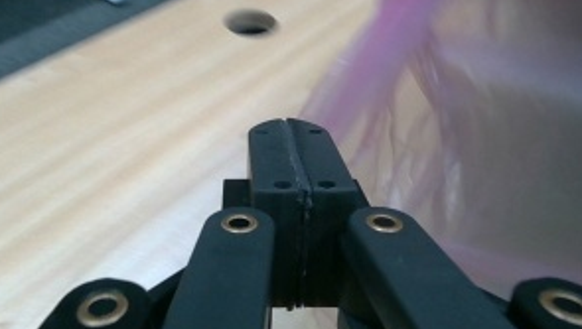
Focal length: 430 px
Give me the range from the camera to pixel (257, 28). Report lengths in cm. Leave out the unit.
39.9
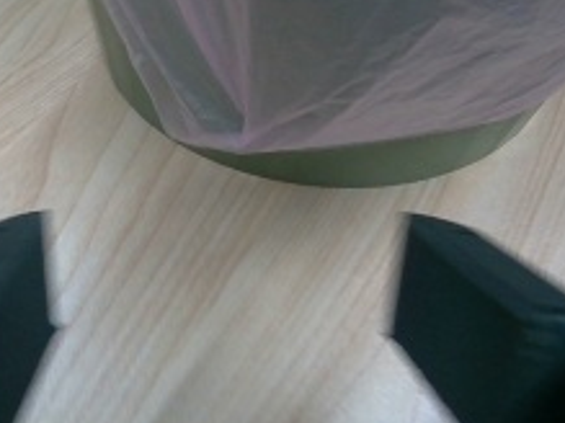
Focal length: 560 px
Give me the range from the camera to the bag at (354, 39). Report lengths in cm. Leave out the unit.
12.5
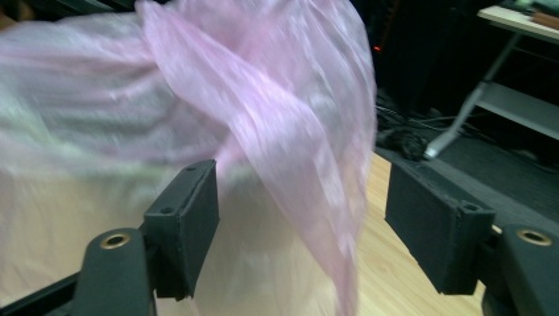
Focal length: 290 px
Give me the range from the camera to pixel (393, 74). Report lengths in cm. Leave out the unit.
183.4
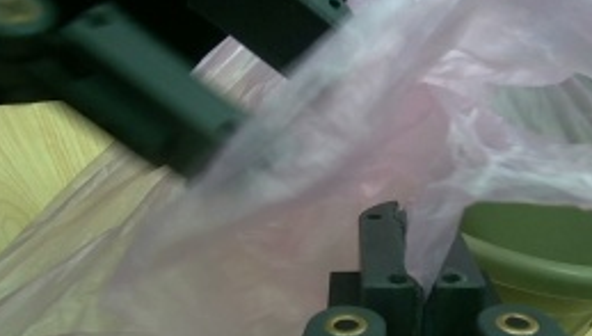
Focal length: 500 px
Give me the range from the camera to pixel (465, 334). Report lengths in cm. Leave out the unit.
7.4
